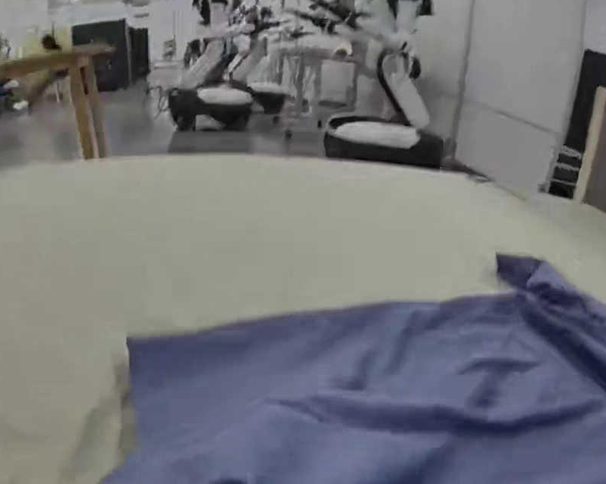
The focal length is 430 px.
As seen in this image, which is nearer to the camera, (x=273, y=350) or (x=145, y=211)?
(x=273, y=350)

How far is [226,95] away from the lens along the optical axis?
11.807ft

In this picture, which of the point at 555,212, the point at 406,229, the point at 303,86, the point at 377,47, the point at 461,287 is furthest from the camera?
the point at 303,86

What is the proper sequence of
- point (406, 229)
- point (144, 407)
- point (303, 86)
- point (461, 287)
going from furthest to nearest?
point (303, 86) → point (406, 229) → point (461, 287) → point (144, 407)

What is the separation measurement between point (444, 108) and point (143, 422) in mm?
3744

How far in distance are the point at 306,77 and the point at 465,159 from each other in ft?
5.401

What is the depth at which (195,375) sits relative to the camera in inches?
11.79

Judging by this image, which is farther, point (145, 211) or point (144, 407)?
point (145, 211)

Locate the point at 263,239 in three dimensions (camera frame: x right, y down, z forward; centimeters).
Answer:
(-5.2, -0.4, 58.7)

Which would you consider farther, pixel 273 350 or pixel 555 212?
pixel 555 212

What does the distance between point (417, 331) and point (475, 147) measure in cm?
323.7

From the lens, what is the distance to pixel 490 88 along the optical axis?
3054mm

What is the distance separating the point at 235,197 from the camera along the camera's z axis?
29.21 inches

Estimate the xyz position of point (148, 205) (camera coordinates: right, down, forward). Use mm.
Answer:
(-245, -66, 677)

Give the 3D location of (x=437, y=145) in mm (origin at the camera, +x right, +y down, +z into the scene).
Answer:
(825, -620, 2624)

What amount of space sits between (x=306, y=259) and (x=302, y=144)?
3069 millimetres

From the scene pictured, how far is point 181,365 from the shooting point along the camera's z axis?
1.008ft

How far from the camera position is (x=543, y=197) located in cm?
119.7

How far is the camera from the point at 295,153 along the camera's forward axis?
3.206 meters

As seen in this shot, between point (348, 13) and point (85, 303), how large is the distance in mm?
2272

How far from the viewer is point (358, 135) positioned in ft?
8.315

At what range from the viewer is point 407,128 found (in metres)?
2.634

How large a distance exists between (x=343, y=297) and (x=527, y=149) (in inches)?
114.00
